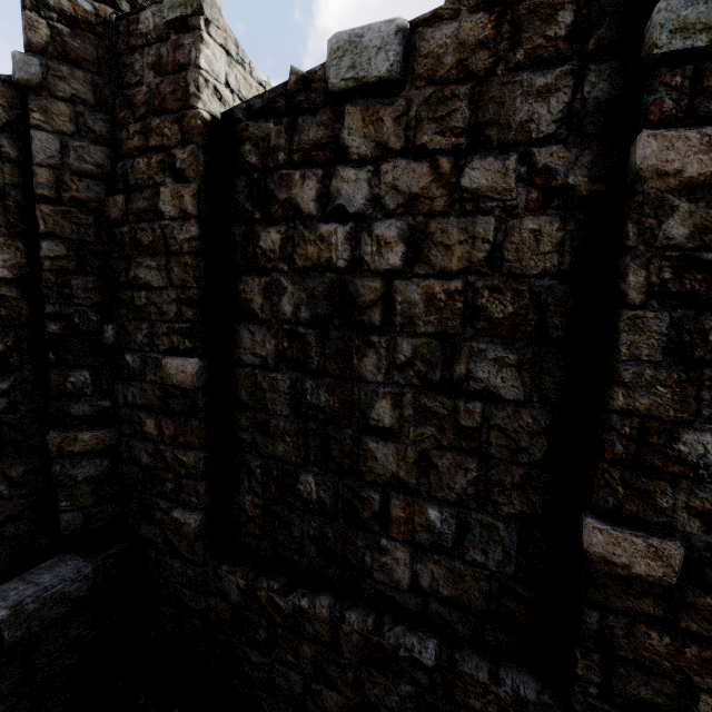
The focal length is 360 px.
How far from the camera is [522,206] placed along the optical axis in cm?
258

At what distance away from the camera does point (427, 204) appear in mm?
2832

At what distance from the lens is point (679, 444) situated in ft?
6.93

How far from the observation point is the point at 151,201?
356 cm

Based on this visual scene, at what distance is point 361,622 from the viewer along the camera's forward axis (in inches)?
129

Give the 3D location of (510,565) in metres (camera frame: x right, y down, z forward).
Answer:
(1.25, 1.70, 2.89)

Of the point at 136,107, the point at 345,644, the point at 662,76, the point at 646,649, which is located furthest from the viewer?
the point at 136,107

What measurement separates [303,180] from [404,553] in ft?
11.5

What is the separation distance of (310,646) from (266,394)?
8.16 feet

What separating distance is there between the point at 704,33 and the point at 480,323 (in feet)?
6.27

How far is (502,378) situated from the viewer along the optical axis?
2764mm

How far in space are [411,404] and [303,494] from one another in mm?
1504

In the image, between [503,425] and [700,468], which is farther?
[503,425]

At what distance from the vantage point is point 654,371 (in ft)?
6.95

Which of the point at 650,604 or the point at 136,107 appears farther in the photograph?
the point at 136,107

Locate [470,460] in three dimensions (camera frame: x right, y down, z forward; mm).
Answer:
(938, 855, 2928)

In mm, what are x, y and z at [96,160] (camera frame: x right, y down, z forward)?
(-2689, -2021, 3686)

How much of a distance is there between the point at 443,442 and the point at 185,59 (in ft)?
13.7

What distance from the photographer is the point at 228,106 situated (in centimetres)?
361

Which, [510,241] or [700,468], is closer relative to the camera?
[700,468]

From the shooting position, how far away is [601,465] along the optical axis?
2.29 meters

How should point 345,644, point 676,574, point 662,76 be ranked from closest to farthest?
point 662,76
point 676,574
point 345,644

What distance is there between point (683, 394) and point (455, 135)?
2.32 metres
